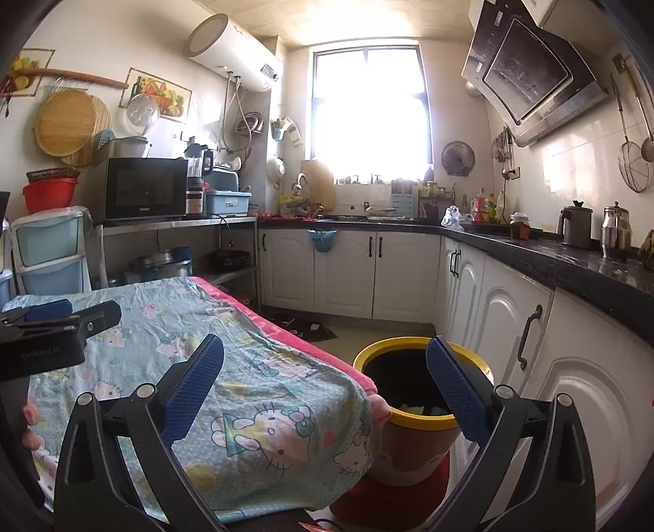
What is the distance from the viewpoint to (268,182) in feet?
6.619

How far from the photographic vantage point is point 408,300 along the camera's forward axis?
1.568 meters

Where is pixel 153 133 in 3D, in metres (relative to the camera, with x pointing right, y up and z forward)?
(-1.072, 0.845, 1.126)

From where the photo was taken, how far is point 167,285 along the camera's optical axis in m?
0.698

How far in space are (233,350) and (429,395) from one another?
441 millimetres

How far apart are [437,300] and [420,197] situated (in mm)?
899

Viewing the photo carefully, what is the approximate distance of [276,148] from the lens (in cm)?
205.7

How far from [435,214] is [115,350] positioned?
6.627ft

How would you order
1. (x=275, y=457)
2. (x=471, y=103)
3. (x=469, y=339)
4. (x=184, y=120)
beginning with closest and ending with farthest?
(x=275, y=457), (x=469, y=339), (x=184, y=120), (x=471, y=103)

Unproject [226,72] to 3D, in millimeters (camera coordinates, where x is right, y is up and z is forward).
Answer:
(-748, 1489, 1366)

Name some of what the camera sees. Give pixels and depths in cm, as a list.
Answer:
- yellow-rimmed bin [409, 421]: 28.7 cm

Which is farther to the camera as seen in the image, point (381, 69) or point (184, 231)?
point (381, 69)

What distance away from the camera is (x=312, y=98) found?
2.105 metres

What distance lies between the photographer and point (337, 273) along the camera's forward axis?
167.0 centimetres

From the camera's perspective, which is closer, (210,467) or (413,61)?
(210,467)

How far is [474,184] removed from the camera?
173.2 centimetres

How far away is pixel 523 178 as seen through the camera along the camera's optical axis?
3.804 feet

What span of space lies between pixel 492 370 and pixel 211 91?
2.341m
